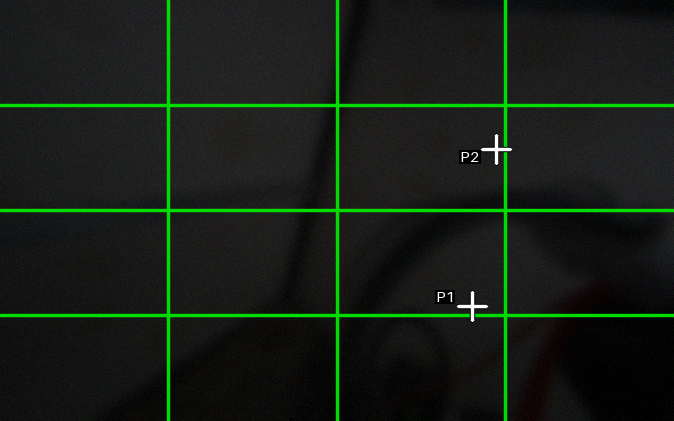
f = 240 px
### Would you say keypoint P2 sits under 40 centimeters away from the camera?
Nope

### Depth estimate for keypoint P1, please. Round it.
62 centimeters

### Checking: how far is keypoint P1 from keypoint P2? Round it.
38 centimeters

